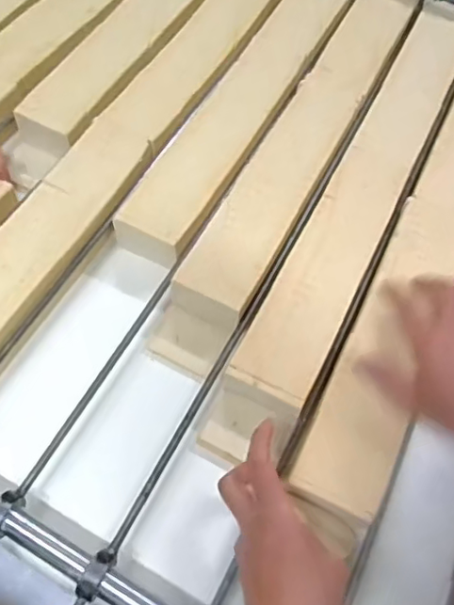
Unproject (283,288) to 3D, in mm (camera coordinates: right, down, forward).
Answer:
(55, -14, 582)

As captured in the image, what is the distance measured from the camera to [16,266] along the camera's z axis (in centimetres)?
57.2

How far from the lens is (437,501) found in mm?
529

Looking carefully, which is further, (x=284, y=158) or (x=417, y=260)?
(x=284, y=158)

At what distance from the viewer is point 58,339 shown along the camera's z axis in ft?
2.061

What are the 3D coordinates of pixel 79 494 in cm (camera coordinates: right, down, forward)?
(-13.3, 17.4, 53.0)

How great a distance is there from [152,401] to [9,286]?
176 mm

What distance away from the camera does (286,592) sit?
0.395 metres

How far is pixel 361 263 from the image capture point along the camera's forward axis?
60.1cm

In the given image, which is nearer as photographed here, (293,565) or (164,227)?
(293,565)

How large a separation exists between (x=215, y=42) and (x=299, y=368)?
457 millimetres

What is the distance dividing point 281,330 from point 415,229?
0.644ft

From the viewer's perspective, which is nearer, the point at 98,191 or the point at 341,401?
the point at 341,401

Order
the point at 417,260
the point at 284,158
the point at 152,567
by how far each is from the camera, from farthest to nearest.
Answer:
the point at 284,158 → the point at 417,260 → the point at 152,567

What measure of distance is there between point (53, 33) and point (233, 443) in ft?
1.868

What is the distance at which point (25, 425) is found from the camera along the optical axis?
60.6 cm

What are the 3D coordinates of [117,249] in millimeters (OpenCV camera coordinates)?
(-122, -59, 652)

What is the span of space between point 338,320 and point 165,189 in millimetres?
237

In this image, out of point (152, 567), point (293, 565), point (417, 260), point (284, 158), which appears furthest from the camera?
point (284, 158)

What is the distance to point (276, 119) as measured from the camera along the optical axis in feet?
2.312

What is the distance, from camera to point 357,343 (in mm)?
548

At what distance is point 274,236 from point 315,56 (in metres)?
0.291

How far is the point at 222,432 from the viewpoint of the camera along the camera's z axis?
0.538 meters
